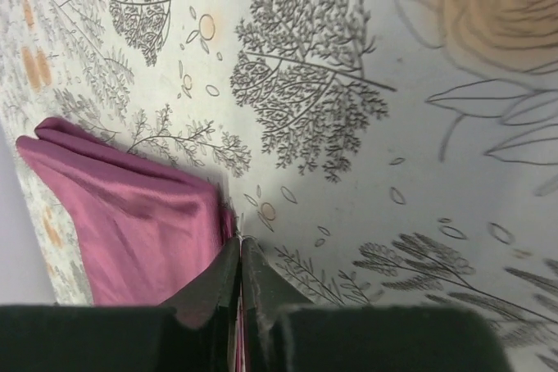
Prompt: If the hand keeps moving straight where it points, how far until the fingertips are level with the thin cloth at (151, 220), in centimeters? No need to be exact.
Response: roughly 4 centimeters

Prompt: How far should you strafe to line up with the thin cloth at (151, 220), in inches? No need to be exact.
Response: 2 inches left

